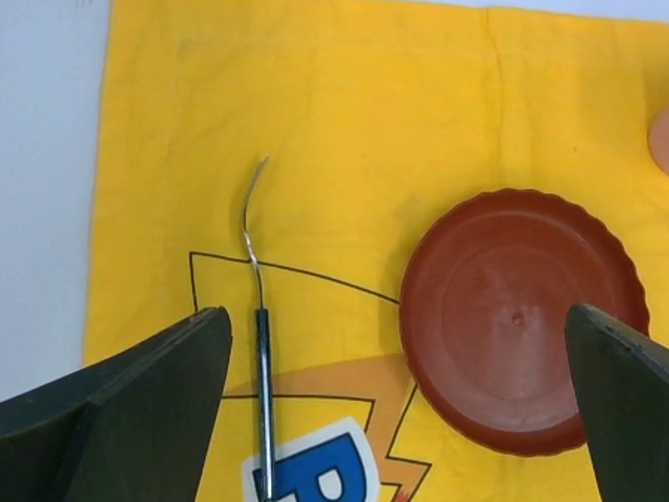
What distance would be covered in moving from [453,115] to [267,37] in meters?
0.146

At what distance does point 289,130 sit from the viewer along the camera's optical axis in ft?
1.340

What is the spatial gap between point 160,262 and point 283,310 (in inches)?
3.29

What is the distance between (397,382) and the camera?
380mm

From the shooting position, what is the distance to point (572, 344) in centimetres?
14.1

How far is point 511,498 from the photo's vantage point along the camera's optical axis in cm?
37.1

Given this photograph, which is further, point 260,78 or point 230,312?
point 260,78

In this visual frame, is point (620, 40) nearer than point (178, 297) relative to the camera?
No

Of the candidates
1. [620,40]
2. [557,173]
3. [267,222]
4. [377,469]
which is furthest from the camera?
[620,40]

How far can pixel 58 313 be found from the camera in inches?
14.57

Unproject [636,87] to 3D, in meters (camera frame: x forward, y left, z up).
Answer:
(0.446, -0.244, 0.133)

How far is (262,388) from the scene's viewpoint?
1.191 ft

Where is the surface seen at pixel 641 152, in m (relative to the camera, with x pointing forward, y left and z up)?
(0.434, -0.241, 0.077)

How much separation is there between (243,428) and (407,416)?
0.103 metres

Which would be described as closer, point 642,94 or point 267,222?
point 267,222

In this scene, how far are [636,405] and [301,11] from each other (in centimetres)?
39.5

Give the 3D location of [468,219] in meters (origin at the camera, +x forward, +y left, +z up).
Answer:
(0.397, -0.093, 0.022)

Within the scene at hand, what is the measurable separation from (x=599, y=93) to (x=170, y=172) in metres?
0.329

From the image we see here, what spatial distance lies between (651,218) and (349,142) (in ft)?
0.781

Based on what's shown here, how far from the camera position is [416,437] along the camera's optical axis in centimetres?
37.4

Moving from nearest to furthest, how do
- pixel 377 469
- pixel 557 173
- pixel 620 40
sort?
pixel 377 469, pixel 557 173, pixel 620 40

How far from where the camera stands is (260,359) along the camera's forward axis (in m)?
0.367

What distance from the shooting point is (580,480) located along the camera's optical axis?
378 millimetres
